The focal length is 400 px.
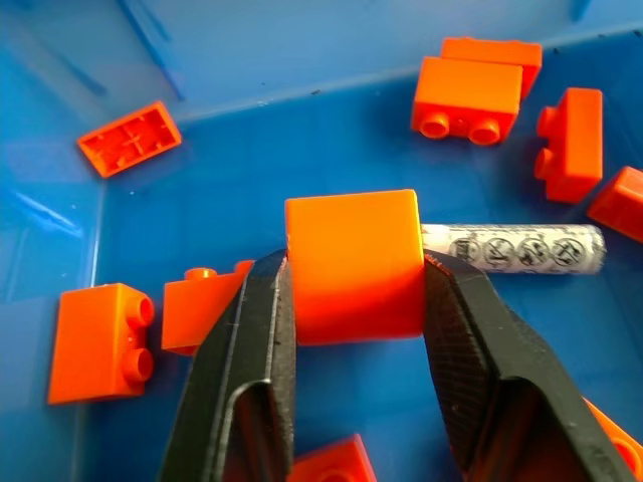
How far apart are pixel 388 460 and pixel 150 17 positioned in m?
0.15

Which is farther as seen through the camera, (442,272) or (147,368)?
(147,368)

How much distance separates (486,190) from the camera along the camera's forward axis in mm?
135

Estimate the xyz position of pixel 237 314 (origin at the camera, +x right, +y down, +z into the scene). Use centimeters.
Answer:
(-1.4, 1.3, 7.0)

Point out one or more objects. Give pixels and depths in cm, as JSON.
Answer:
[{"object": "large orange brick", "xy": [353, 260], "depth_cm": 9.0}, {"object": "battery", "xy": [512, 248], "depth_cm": 11.4}]

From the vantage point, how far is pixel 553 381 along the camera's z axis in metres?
0.06

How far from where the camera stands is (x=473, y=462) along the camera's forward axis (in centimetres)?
6.6

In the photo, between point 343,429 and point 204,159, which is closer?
point 343,429

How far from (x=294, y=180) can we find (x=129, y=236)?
0.07m

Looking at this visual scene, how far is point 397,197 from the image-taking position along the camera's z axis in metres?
0.09

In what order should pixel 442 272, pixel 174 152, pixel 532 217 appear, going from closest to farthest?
pixel 442 272 → pixel 532 217 → pixel 174 152

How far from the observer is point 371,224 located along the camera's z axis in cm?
9.2

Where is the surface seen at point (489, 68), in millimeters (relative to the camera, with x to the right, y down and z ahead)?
(59, -58, 134)

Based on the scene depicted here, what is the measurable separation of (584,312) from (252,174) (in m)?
0.12

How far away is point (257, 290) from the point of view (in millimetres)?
77

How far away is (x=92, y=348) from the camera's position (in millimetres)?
111

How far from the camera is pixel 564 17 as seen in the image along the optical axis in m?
0.15

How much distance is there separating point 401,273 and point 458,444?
0.04 metres
